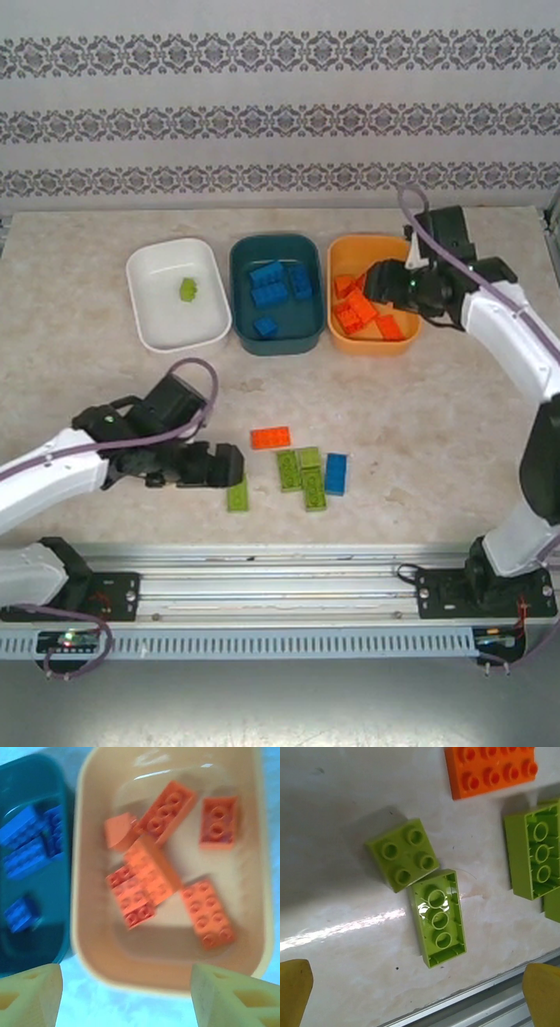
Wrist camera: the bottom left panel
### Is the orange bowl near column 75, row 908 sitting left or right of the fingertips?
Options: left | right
left

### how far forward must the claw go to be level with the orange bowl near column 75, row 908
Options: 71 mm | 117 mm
117 mm

